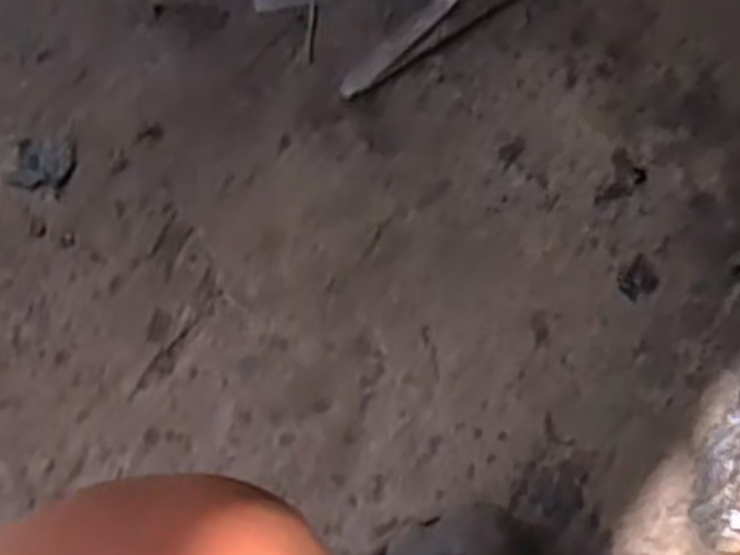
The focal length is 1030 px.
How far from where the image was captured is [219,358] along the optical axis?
2.202 feet

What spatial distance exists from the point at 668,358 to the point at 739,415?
5.5cm

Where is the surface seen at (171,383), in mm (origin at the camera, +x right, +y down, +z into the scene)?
(-122, 66, 673)

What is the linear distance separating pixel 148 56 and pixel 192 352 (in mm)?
211

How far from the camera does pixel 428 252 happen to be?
0.67 m

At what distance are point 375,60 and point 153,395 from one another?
26.4 centimetres

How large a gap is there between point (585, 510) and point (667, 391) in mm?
89

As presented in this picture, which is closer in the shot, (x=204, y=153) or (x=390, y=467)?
(x=390, y=467)

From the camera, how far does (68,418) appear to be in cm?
67.9

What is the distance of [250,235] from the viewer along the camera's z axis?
2.254 feet

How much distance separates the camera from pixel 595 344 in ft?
2.09

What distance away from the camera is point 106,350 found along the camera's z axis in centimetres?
68.6

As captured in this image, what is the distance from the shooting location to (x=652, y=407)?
2.054 ft

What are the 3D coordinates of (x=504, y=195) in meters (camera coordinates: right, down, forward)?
(0.089, -0.054, 0.670)

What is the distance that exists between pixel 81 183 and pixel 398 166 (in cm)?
21.1

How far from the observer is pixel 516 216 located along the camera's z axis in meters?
0.67

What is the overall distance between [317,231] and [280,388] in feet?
0.34

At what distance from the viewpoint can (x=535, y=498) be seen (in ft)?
2.05

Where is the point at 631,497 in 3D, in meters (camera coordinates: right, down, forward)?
(0.160, 0.134, 0.619)
